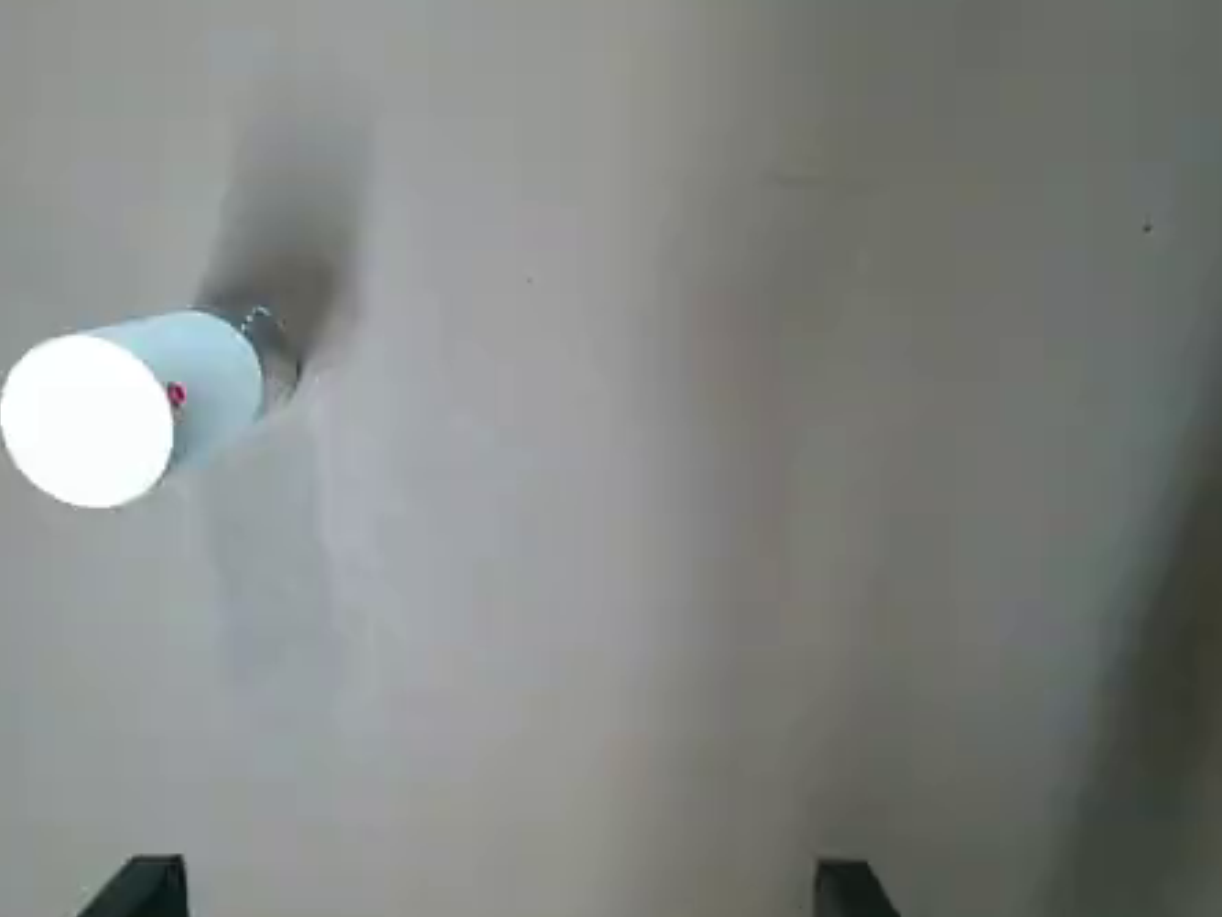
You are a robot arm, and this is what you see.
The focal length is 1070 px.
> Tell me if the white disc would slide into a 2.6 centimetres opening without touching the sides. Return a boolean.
false
